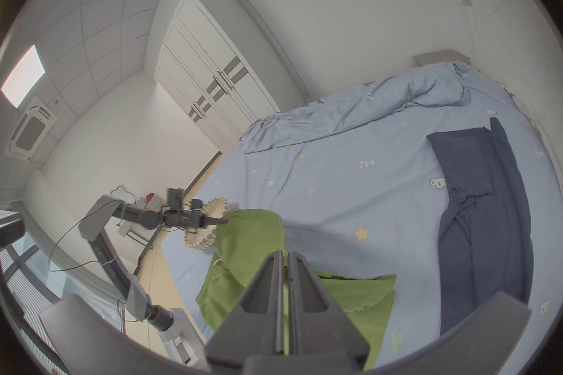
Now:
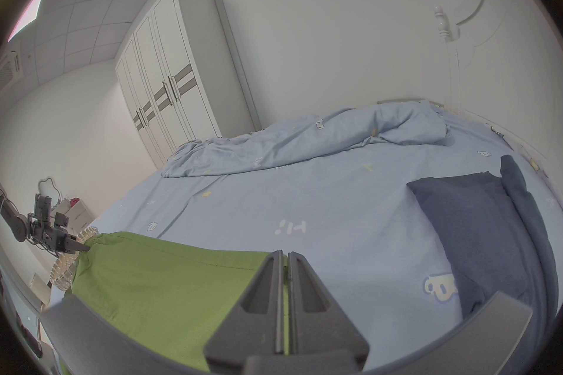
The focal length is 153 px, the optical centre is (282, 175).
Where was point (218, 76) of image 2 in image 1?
[263, 60]
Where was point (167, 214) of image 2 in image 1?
[279, 174]
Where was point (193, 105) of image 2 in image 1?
[249, 91]
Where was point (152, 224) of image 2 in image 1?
[269, 182]
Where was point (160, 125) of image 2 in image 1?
[219, 114]
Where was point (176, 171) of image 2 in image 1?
[260, 146]
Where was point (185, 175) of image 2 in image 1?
[271, 148]
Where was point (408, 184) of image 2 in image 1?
[427, 136]
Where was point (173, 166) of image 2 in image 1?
[254, 143]
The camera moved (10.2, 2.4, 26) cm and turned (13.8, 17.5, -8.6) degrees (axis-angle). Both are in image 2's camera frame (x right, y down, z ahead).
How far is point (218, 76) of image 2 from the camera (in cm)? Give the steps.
Match in image 1: (263, 60)
Lens distortion: too large to triangulate
Depth ≈ 110.2 cm
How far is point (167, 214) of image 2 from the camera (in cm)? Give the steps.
Match in image 1: (279, 174)
Lens distortion: too large to triangulate
Depth ≈ 37.2 cm
